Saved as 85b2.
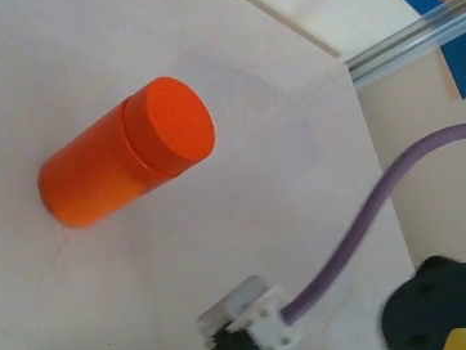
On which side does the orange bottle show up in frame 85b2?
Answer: left
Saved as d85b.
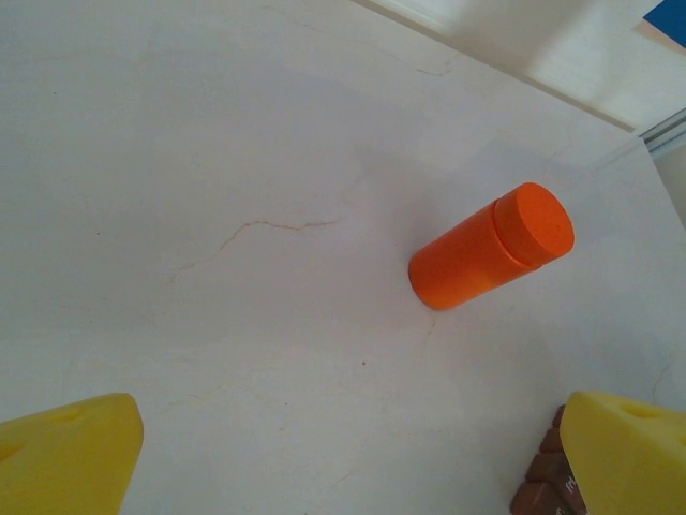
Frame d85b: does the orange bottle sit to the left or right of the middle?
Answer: right
